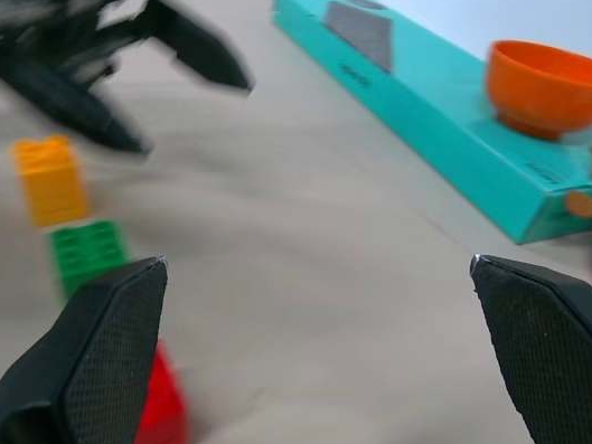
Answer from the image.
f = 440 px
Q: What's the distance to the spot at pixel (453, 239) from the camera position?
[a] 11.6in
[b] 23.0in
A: a
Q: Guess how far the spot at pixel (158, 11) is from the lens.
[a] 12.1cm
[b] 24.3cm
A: b
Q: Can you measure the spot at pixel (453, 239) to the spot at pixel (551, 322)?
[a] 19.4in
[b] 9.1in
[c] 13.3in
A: b
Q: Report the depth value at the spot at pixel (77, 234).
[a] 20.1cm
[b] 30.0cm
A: a
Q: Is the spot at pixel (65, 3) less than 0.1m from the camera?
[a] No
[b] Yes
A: a
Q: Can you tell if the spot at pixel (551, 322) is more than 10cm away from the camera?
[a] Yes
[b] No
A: b
